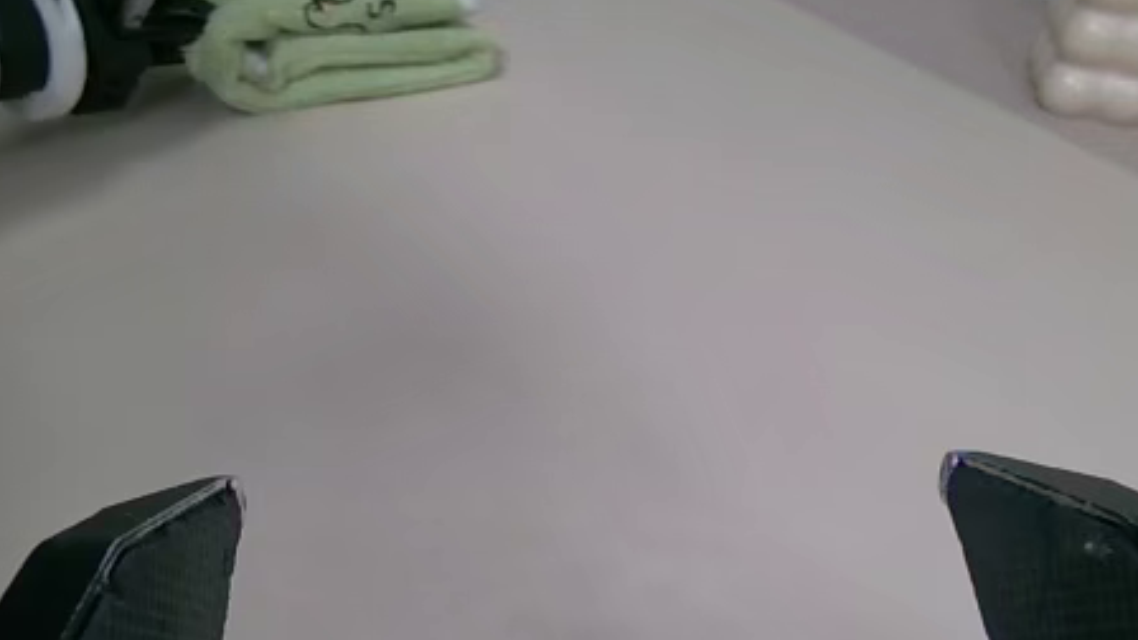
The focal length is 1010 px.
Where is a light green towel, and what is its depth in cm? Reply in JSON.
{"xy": [293, 72], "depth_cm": 49.4}
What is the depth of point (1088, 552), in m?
0.078
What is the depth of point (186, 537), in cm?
8.5
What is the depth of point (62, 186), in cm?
44.0
